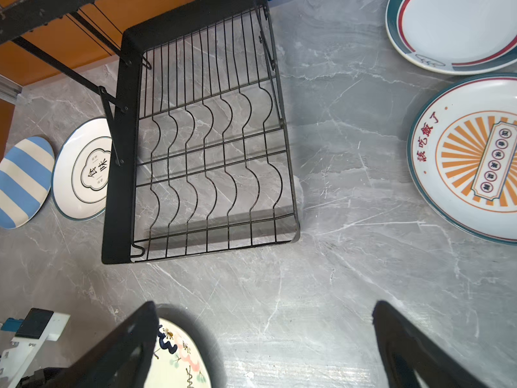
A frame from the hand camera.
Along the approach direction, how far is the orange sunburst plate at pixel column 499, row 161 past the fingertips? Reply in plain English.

20.1 cm more.

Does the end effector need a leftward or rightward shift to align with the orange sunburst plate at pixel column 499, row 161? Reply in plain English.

The answer is right.

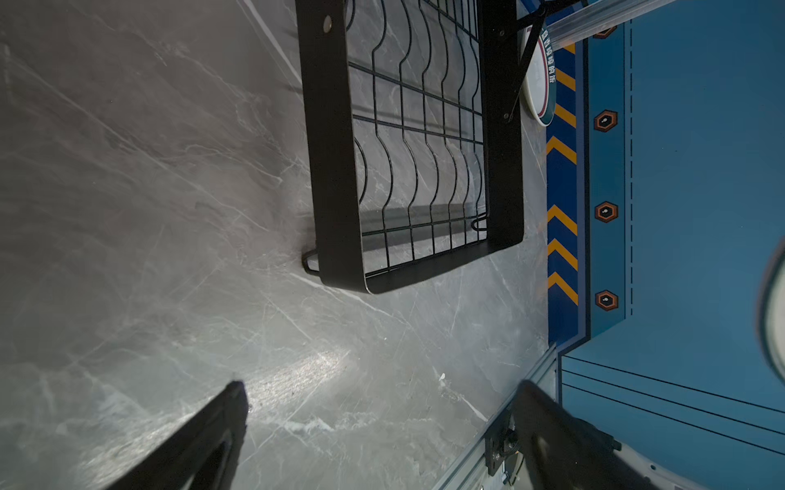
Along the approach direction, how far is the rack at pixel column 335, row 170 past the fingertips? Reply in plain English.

10.7 cm more.

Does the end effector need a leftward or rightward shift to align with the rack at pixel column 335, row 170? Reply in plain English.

The answer is left.

